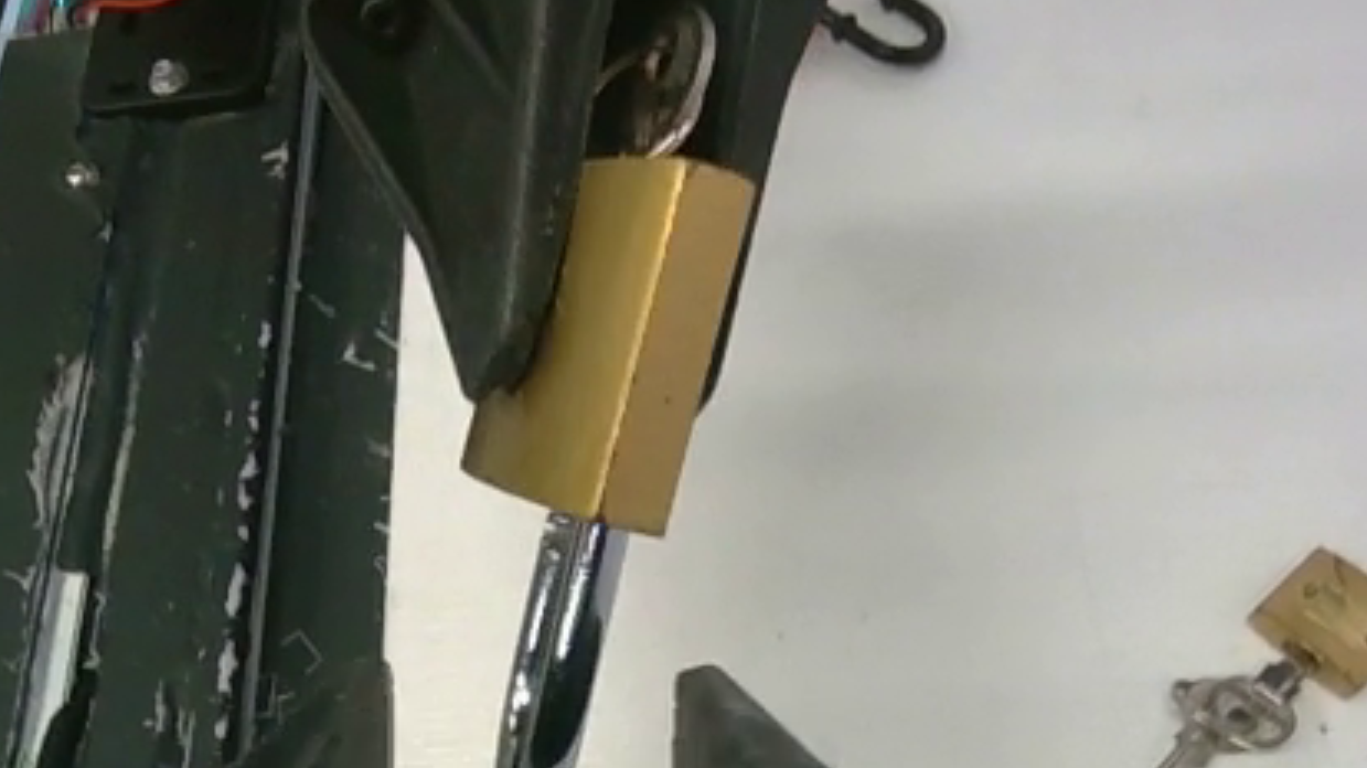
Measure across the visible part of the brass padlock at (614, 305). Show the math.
Actual span: about 3.9 cm
Opposite edges: (559, 512), (653, 160)
Apparent span = sqrt((653 - 559)^2 + (512 - 160)^2) = 364 px
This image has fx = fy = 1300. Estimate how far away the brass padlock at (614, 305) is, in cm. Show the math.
Distance = focal length * actual span / apparent span = 1300 * 3.9 / 364 = 13.9 cm
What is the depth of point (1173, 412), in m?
0.363
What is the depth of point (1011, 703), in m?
0.331
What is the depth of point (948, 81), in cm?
43.1
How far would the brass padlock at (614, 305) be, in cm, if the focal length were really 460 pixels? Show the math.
Distance = focal length * actual span / apparent span = 460 * 3.9 / 364 = 4.9 cm
